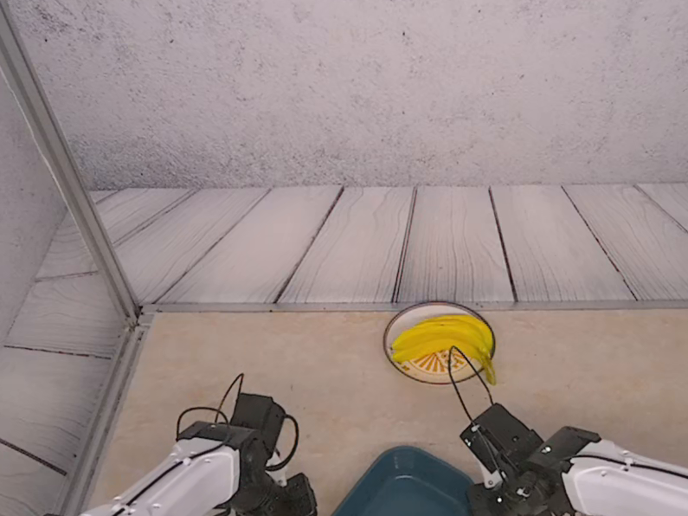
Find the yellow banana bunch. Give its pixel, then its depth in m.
(468, 334), 1.119 m
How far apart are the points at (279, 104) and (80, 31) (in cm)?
27.7
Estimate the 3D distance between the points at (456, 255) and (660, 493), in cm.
70.5
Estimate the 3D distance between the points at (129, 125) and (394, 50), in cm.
41.8
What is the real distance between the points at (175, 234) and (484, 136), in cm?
56.1
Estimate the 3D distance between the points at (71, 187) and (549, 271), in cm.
82.8
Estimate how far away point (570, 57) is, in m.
0.92
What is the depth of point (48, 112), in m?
0.96
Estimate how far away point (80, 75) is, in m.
0.94
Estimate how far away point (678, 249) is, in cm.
117.8
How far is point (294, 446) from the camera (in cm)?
81.0
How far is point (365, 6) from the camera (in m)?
0.87
